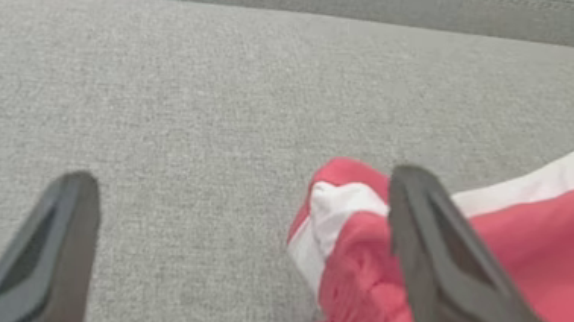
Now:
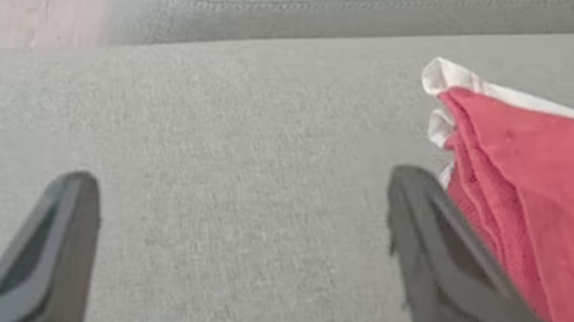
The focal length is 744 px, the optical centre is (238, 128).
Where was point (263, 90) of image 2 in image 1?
[338, 85]
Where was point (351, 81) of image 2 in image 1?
[448, 89]
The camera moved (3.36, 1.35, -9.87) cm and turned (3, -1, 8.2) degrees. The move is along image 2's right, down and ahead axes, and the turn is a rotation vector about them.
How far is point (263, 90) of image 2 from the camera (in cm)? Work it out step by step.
Match in image 1: (338, 85)
Lens distortion: small
Without the rotation = (338, 85) rotated by (-3, 1, -8.2) degrees = (347, 109)
Disparity in x = 347 - 263 = 84 px
Pixels from centre = 347 - 238 = 109 px
Depth = (focal length · move right - pixels from centre · move ahead) / disparity = (744 · 3.36 - 109 · (-9.87)) / 84 = (2499.84 - (-1075.83)) / 84 = 3575.67 / 84 = 42.6 cm
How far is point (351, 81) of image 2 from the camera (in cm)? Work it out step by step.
Match in image 1: (448, 89)
Lens distortion: small
Without the rotation = (448, 89) rotated by (-3, 1, -8.2) degrees = (457, 97)
Disparity in x = 457 - 351 = 106 px
Pixels from centre = 457 - 238 = 219 px
Depth = (focal length · move right - pixels from centre · move ahead) / disparity = (744 · 3.36 - 219 · (-9.87)) / 106 = (2499.84 - (-2161.53)) / 106 = 4661.37 / 106 = 44.0 cm
